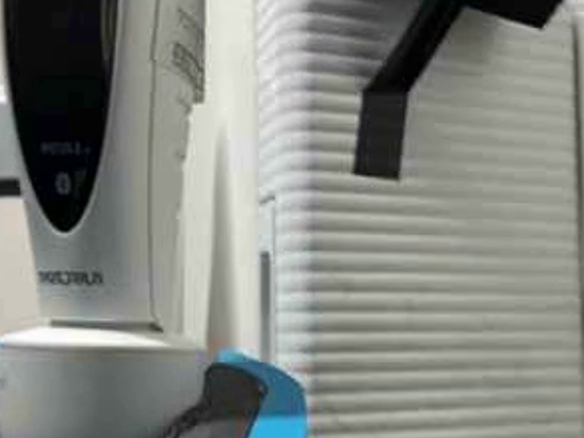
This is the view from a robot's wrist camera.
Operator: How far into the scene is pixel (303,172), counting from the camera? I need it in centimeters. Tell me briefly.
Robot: About 32.2 centimeters from the camera.
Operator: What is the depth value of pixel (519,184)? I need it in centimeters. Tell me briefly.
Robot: About 34.1 centimeters from the camera.
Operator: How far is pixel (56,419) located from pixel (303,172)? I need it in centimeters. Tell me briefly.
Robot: About 22.1 centimeters, straight-line.
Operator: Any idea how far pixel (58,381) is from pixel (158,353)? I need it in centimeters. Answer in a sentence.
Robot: They're about 1.2 centimeters apart.
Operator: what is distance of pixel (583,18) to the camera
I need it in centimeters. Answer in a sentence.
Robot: It's 36.2 centimeters away.
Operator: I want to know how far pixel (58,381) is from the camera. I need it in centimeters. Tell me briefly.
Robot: Estimated at 10.8 centimeters.
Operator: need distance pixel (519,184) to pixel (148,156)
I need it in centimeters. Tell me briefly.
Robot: Looks like 25.1 centimeters.
